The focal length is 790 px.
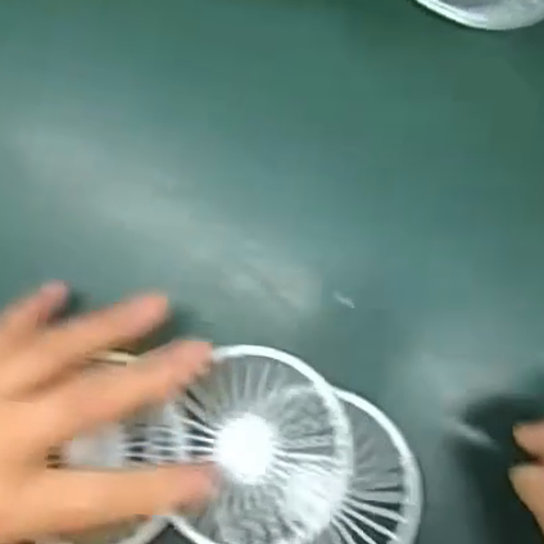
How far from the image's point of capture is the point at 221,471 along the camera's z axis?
13.73 inches

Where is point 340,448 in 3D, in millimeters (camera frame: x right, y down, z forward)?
(29, 75, 344)

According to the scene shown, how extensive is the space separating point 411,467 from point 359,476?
0.023 metres

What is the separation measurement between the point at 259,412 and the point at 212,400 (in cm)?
2.2

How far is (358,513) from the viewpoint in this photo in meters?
0.350

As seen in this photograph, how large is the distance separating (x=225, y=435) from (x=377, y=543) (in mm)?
80

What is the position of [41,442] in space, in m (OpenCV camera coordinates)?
(-0.091, 0.067, 0.315)

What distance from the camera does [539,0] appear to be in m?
0.364

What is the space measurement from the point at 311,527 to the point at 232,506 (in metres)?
0.034

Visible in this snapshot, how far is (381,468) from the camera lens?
0.352 meters

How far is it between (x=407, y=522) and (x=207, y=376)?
10.6cm

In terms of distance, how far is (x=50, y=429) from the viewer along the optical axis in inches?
12.43

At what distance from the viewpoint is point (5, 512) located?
31.0 cm

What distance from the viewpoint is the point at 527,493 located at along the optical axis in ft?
0.969

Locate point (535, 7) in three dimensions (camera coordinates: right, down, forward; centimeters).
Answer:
(12.2, -12.2, 36.5)

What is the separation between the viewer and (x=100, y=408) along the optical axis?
0.318 meters

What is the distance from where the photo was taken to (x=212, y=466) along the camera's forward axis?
0.349m
